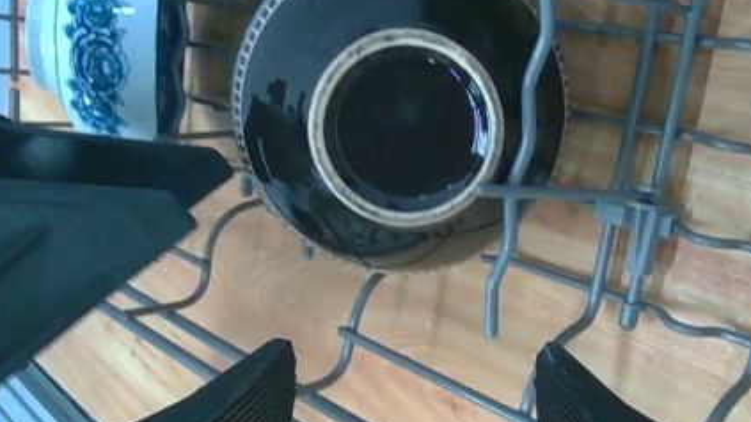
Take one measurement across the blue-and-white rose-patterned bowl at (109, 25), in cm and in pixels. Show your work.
Actual span ≈ 6.8 cm
Edge pixels: (25, 36), (186, 24)
Span in the image = √((186 − 25)² + (36 − 24)²) = 161 px
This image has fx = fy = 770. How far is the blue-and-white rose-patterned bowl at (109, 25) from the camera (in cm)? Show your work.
Distance = focal length × actual span ÷ span in the image = 770 × 6.8 ÷ 161 = 32.5 cm
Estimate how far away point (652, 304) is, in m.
0.259
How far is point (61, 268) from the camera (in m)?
0.196
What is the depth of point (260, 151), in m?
0.227
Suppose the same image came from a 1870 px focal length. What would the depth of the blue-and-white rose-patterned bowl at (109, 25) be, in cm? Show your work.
Distance = focal length × actual span ÷ span in the image = 1870 × 6.8 ÷ 161 = 79.0 cm
